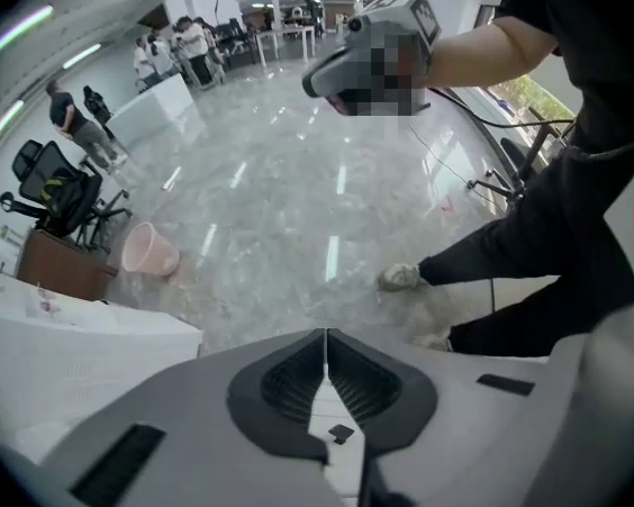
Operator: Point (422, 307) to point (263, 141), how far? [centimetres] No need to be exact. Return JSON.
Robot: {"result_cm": 164}
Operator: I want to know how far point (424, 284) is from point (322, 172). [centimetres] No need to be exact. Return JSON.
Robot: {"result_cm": 92}
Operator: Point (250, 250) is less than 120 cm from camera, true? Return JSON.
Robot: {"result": true}
